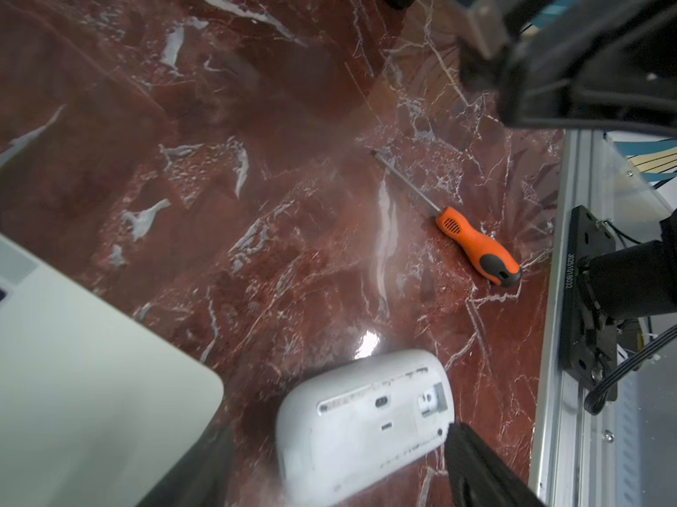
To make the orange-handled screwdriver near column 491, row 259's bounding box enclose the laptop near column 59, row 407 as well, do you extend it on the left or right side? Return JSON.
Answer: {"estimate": "left"}
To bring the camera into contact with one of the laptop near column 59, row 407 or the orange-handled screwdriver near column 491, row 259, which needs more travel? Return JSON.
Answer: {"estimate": "the orange-handled screwdriver"}
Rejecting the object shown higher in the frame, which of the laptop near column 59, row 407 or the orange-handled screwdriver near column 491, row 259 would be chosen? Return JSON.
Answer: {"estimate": "the laptop"}
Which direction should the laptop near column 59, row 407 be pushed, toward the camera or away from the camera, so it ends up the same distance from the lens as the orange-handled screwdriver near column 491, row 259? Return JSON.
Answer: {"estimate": "away from the camera"}
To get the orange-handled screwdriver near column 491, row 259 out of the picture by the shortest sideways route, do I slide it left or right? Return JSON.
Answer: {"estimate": "right"}
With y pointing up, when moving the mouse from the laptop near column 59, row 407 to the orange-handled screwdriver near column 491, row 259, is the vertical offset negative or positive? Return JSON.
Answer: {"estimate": "positive"}
